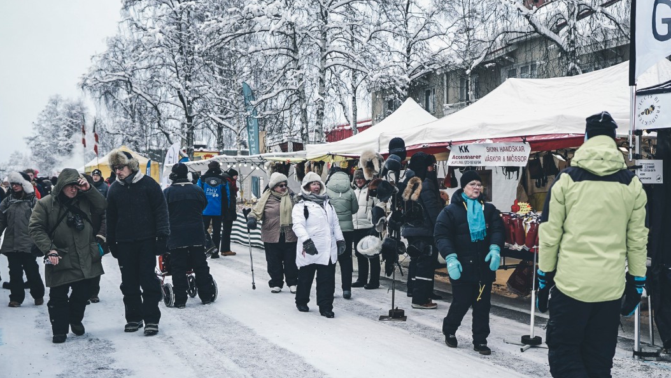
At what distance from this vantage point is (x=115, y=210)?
8.34 meters

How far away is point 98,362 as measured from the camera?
6968 millimetres

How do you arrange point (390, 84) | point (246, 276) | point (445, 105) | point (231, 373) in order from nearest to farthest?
point (231, 373), point (246, 276), point (390, 84), point (445, 105)

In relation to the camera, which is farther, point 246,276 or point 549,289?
point 246,276

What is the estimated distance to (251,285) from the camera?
12010 millimetres

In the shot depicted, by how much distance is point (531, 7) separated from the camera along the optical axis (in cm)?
1798

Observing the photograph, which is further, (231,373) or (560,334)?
(231,373)

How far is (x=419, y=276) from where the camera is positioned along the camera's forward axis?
949 cm

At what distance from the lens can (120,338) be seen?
8034mm

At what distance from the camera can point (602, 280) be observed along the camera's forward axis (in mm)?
4234

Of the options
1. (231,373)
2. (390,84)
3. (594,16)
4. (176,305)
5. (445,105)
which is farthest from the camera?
(445,105)

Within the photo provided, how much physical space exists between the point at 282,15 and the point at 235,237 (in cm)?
884

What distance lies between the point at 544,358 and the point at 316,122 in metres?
19.8

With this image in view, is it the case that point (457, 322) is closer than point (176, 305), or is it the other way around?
point (457, 322)

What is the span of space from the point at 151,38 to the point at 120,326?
28191 mm

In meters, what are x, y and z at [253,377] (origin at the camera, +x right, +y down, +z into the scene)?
(-0.71, 1.68, 6.22)

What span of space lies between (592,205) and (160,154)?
34196 millimetres

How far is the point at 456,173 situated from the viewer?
977 cm

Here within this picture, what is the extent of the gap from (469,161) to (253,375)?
143 inches

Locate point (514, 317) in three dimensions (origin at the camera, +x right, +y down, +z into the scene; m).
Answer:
(2.43, 1.74, 9.08)

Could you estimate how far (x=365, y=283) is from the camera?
1202 cm

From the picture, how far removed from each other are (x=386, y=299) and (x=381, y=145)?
4832mm

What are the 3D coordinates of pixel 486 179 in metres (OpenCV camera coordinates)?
(3.85, -0.24, 17.13)
